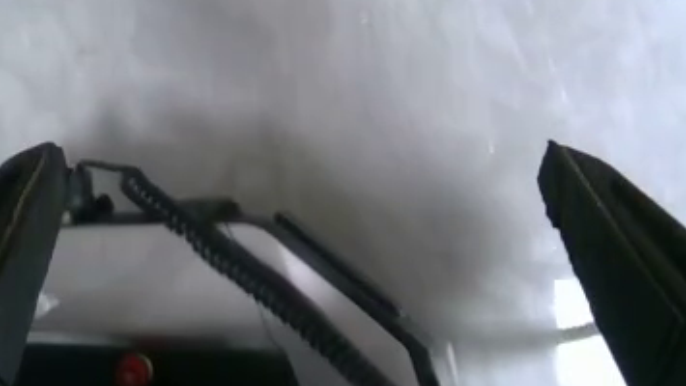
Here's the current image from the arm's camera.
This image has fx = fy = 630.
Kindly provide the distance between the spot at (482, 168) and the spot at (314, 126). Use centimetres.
about 17.9cm

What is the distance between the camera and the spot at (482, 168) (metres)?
about 0.661m

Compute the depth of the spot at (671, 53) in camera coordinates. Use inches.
about 24.9in

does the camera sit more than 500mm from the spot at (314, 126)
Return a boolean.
true

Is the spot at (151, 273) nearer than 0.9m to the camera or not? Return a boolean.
true

